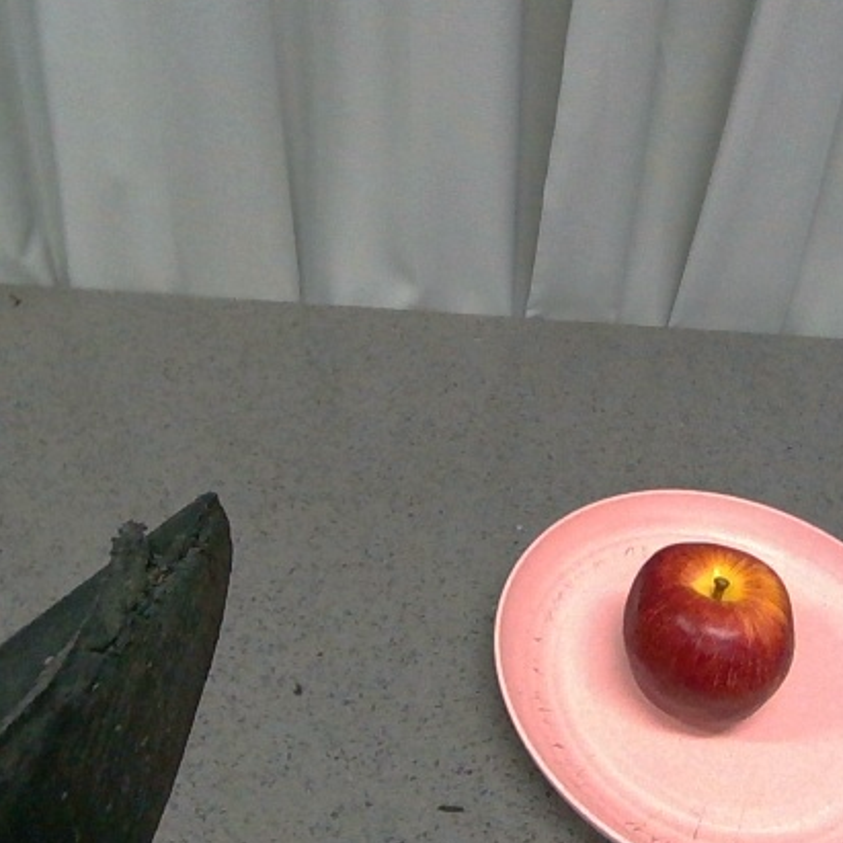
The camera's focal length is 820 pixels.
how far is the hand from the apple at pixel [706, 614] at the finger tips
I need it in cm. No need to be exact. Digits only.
29

